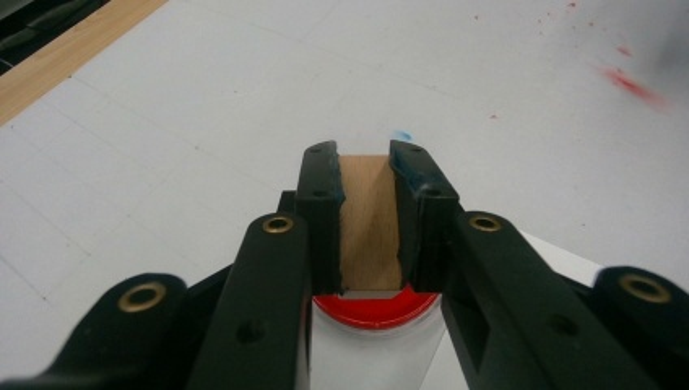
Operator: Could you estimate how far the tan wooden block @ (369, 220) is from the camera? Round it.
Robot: 4 in
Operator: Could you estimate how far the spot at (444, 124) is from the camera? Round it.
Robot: 9 in
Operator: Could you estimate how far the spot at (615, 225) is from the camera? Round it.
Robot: 7 in
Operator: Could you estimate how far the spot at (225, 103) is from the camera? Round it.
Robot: 10 in
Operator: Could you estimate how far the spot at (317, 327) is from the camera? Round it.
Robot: 7 in
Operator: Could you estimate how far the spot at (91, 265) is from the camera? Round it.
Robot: 8 in
